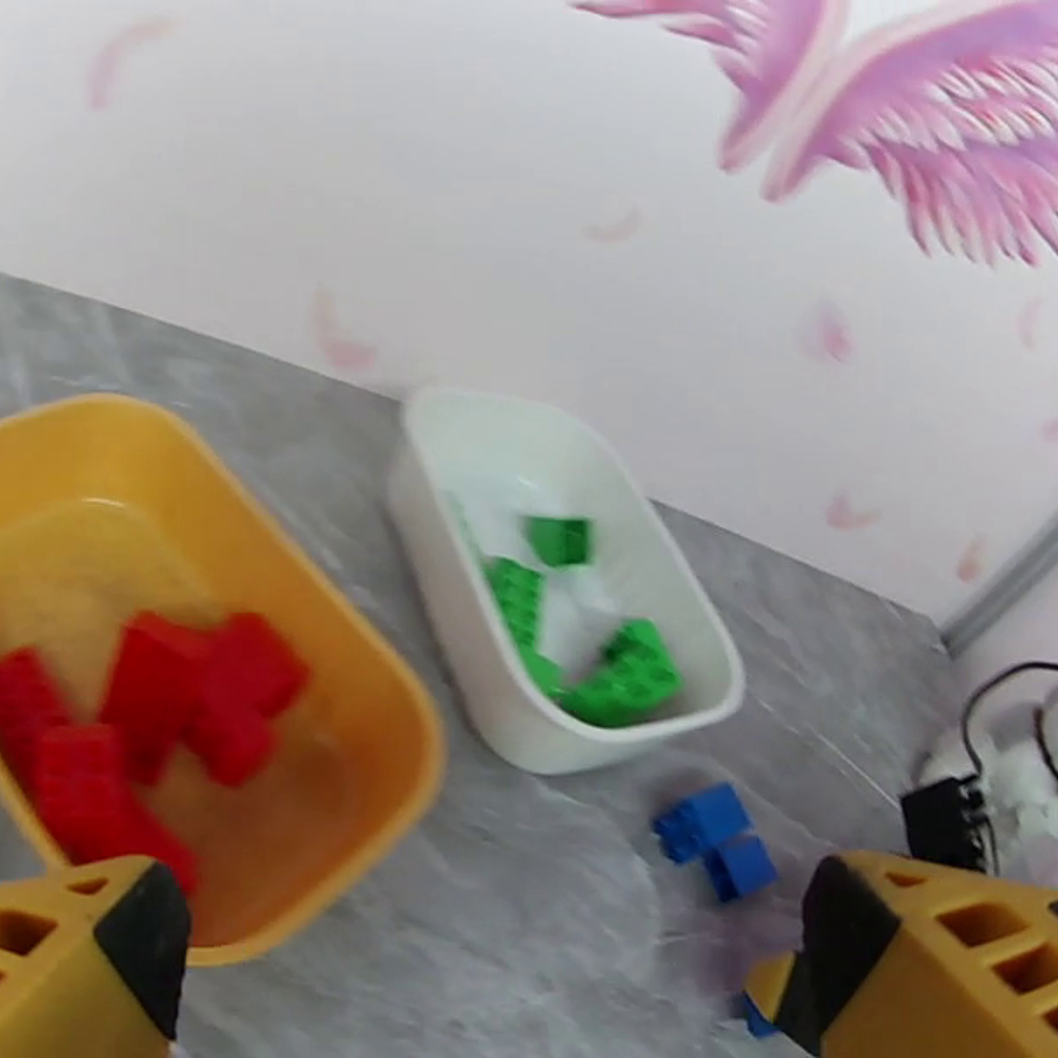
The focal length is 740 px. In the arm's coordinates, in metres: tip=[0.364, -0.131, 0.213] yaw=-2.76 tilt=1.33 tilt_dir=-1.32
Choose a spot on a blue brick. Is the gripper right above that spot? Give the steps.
Blue brick: pixel (710, 816)
Going straight down, the gripper lands at: (249, 1033)
Error right in the image ~ 0.217 m
Error up in the image ~ 0.132 m
Image right, in the arm's axes = (cos(yaw), sin(yaw)) = (cos(-2.76), sin(-2.76)) = (-0.928, -0.372)
Image up, in the arm's axes = (-sin(yaw), cos(yaw)) = (0.372, -0.928)
Move = error right * image right + error up * image up = 0.217 * (-0.928, -0.372) + 0.132 * (0.372, -0.928) = (-0.152, -0.203) m
Goal = tip + move = (0.364, -0.131) + (-0.152, -0.203) = (0.212, -0.334) m
Distance to move = sqrt((-0.152)**2 + (-0.203)**2) = 0.254 m
Lined up (within 0.02 m)? 0.254 >= 0.02, so no
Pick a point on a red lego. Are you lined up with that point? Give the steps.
Red lego: pixel (155, 681)
Going straight down, the gripper lands at: (249, 1033)
Error right in the image ~ -0.064 m
Error up in the image ~ 0.114 m
Image right, in the arm's axes = (cos(yaw), sin(yaw)) = (cos(-2.76), sin(-2.76)) = (-0.928, -0.372)
Image up, in the arm's axes = (-sin(yaw), cos(yaw)) = (0.372, -0.928)
Move = error right * image right + error up * image up = -0.064 * (-0.928, -0.372) + 0.114 * (0.372, -0.928) = (0.102, -0.082) m
Goal = tip + move = (0.364, -0.131) + (0.102, -0.082) = (0.466, -0.213) m
Distance to move = sqrt(0.102**2 + (-0.082)**2) = 0.131 m
Lined up (within 0.02 m)? 0.131 >= 0.02, so no
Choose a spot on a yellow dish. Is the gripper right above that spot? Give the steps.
Yellow dish: pixel (49, 522)
Going straight down, the gripper lands at: (249, 1033)
Error right in the image ~ -0.149 m
Error up in the image ~ 0.205 m
Image right, in the arm's axes = (cos(yaw), sin(yaw)) = (cos(-2.76), sin(-2.76)) = (-0.928, -0.372)
Image up, in the arm's axes = (-sin(yaw), cos(yaw)) = (0.372, -0.928)
Move = error right * image right + error up * image up = -0.149 * (-0.928, -0.372) + 0.205 * (0.372, -0.928) = (0.215, -0.135) m
Goal = tip + move = (0.364, -0.131) + (0.215, -0.135) = (0.579, -0.266) m
Distance to move = sqrt(0.215**2 + (-0.135)**2) = 0.254 m
Lined up (within 0.02 m)? 0.254 >= 0.02, so no
